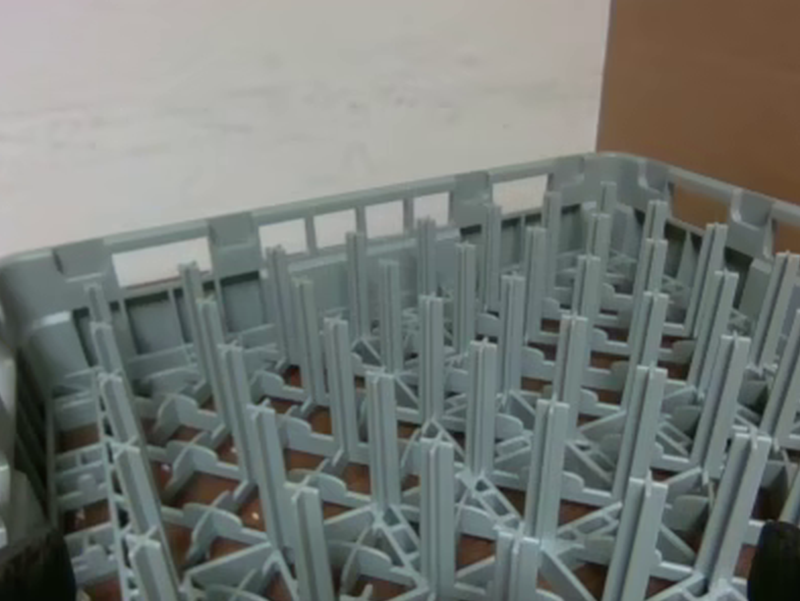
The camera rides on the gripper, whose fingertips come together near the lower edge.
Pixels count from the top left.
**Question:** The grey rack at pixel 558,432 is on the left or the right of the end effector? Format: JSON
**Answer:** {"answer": "right"}

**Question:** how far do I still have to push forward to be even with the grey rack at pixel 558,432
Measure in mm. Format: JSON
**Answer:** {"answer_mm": 162}

